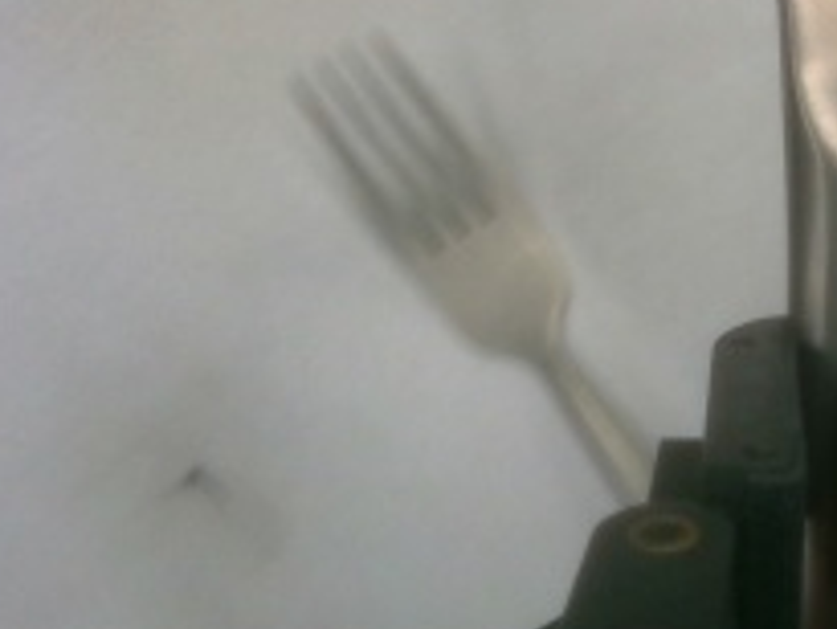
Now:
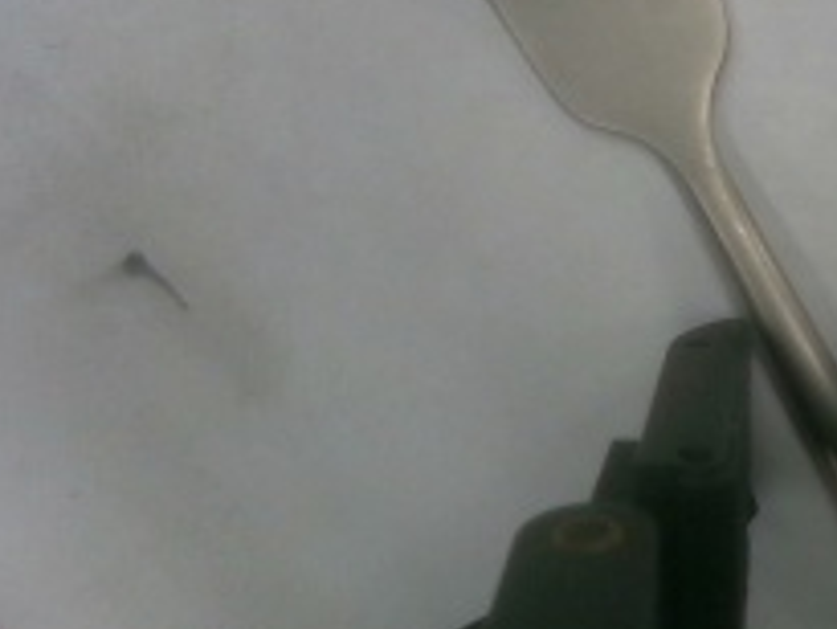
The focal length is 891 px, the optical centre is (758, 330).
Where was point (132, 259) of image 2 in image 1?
[193, 473]
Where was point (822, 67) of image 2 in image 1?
[626, 299]
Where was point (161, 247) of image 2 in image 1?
[213, 457]
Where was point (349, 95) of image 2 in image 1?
[338, 351]
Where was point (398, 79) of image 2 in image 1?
[368, 338]
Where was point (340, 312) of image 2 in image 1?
[330, 488]
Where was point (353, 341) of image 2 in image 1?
[338, 506]
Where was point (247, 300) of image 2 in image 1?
[268, 488]
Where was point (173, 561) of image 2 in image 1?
out of view
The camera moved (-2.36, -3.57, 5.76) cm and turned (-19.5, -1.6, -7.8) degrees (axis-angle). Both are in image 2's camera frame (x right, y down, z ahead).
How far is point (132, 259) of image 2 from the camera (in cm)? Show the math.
In image 1: (193, 473)
Lens distortion: small
Corrected for the turn = (193, 473) rotated by (19.5, 1.6, 7.8) degrees = (224, 91)
Parallax in y = 91 - 259 = -168 px
Pixels from centre = 91 - 330 = -239 px
Depth = (focal length · move down - pixels from centre · move ahead) / parallax = (891 · (-3.57) - (-239) · 5.76) / (-168) = (-3180.87 - (-1376.64)) / (-168) = -1804.23 / (-168) = 10.7 cm
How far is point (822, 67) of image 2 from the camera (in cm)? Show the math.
In image 1: (626, 299)
Lens distortion: small
Corrected for the turn = (626, 299) rotated by (19.5, 1.6, 7.8) degrees = (670, -37)
Parallax in x = 670 - 822 = -152 px
Pixels from centre = 670 - 758 = -88 px
Depth = (focal length · move right - pixels from centre · move ahead) / parallax = (891 · (-2.36) - (-88) · 5.76) / (-152) = (-2102.76 - (-506.88)) / (-152) = -1595.88 / (-152) = 10.5 cm
